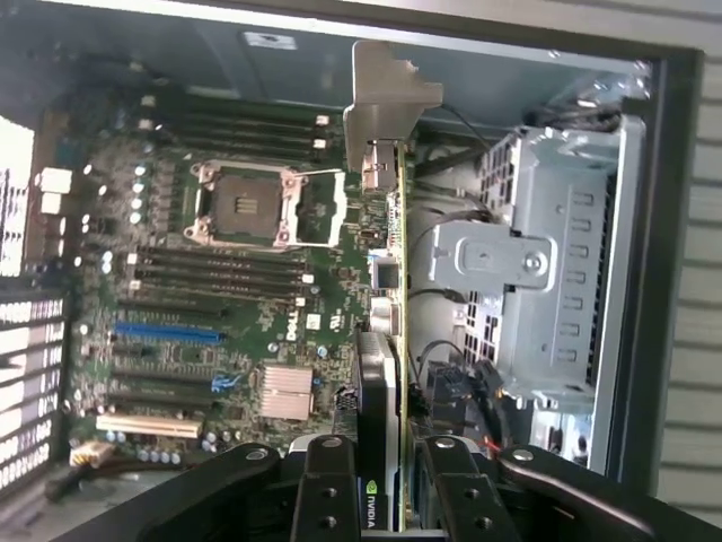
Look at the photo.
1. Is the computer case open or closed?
The computer case is open, with its insides exposed.
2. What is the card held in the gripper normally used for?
Processing and displaying computer graphics
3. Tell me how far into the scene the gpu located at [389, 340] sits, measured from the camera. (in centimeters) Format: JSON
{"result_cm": 15.6}
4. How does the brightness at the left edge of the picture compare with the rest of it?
The left edge is overexposed, with bright white light showing there.
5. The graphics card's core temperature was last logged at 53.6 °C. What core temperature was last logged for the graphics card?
The graphics card's last logged core temperature was 53.6 °C.
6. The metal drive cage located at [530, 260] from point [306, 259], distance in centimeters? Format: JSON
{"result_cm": 18.4}
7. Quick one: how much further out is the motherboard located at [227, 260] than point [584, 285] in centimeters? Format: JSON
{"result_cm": 6.7}
